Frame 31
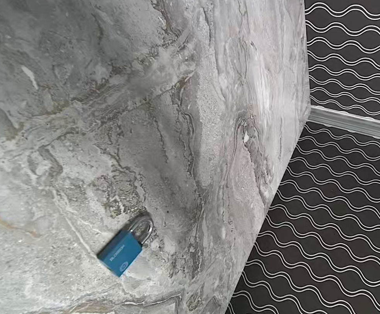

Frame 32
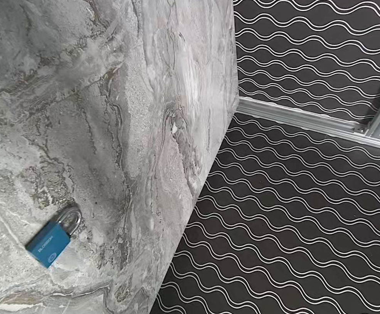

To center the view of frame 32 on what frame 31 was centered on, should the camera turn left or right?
left
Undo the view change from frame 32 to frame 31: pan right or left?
right
